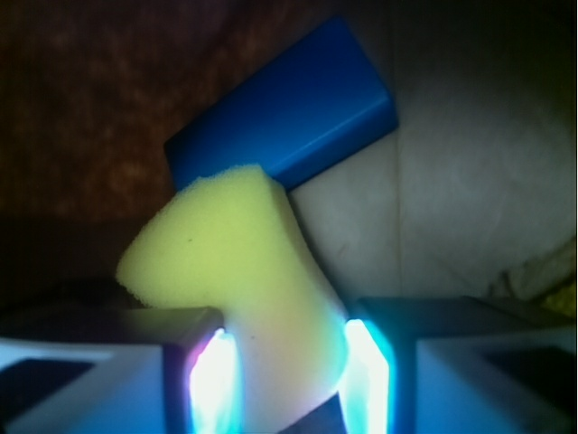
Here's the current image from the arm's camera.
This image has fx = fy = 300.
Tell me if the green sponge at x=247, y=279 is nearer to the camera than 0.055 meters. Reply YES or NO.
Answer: NO.
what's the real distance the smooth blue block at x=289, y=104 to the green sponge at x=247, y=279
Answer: My estimate is 0.047 meters.
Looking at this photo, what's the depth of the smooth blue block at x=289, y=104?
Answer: Depth: 0.078 meters.
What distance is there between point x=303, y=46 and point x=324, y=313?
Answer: That's roughly 0.069 meters.
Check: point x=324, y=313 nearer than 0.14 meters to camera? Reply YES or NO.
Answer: YES.
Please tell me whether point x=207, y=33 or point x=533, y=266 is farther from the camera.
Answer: The more distant is point x=207, y=33.
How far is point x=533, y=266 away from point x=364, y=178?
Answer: The distance is about 0.043 meters.
